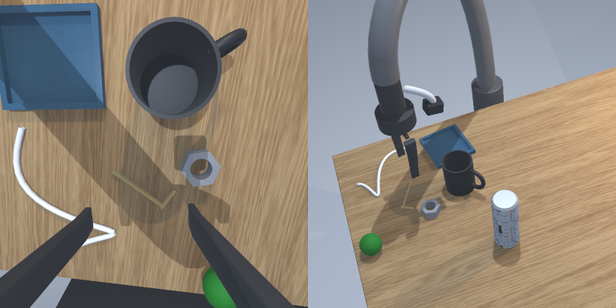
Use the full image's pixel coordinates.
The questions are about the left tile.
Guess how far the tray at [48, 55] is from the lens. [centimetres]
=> 22.0 cm or so.
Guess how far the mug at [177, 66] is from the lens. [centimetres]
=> 21.7 cm or so.
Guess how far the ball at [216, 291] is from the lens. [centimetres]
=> 22.9 cm or so.
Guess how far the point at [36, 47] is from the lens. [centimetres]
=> 21.9 cm or so.
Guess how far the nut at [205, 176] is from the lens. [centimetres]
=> 23.1 cm or so.
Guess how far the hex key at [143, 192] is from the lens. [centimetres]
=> 24.6 cm or so.
